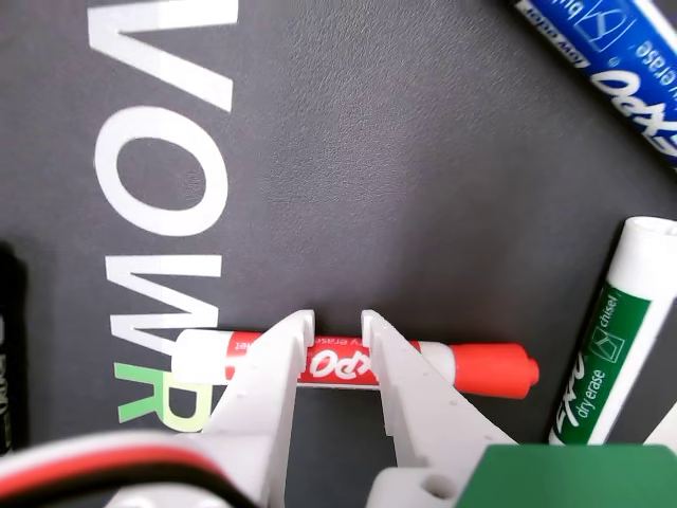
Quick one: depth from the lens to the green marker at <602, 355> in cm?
9.7
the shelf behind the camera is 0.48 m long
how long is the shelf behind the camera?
0.48 m
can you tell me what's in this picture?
a white robot gripper is reaching over a dark surface with big printed letters and several dry erase markers lying on it.
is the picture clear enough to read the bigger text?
yeah, it's a bit grainy but the bigger text is easy to read.
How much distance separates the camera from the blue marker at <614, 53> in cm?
6.5
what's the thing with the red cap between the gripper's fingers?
a red expo dry erase marker
